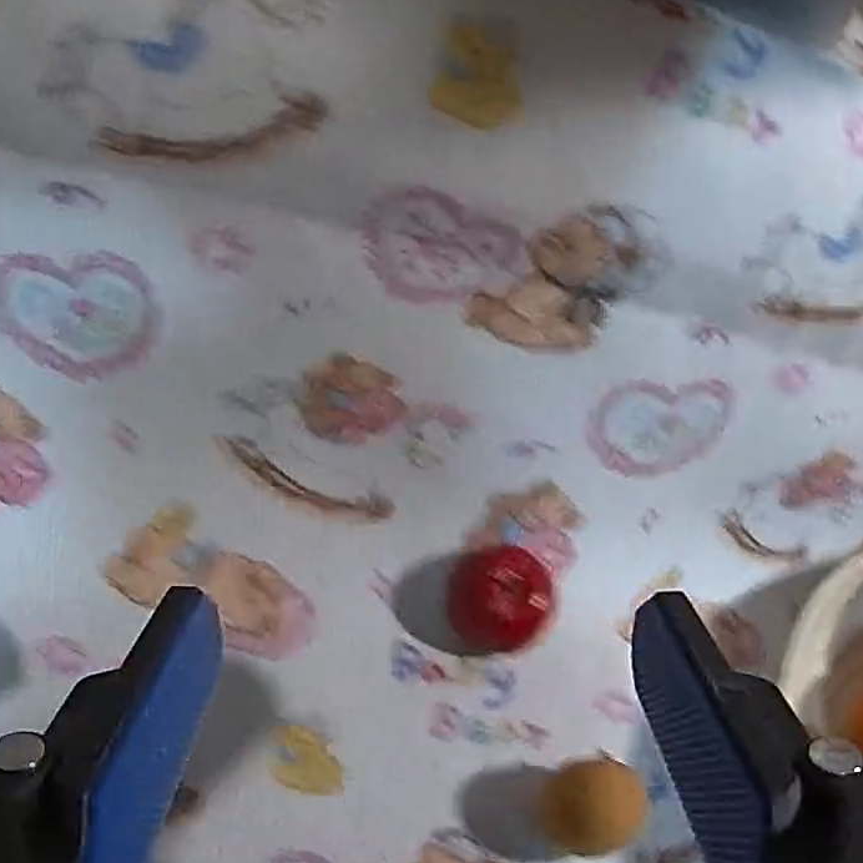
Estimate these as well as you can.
| distance camera to the dark red fruit at pixel (498,590) (inches) | 6.8 |
| gripper opening for the dark red fruit at pixel (498,590) (inches) | 1.0 |
